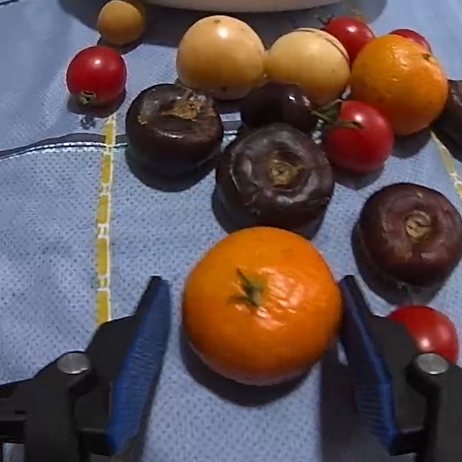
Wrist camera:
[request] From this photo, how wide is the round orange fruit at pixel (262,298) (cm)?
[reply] The round orange fruit at pixel (262,298) measures 4.3 centimetres across.
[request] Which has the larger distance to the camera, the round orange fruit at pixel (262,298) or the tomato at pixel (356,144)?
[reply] In this photo, of the round orange fruit at pixel (262,298) and the tomato at pixel (356,144), the more distant one is the tomato.
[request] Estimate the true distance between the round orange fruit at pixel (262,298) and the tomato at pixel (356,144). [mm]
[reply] A straight line from the round orange fruit at pixel (262,298) to the tomato at pixel (356,144) would be 82 millimetres long.
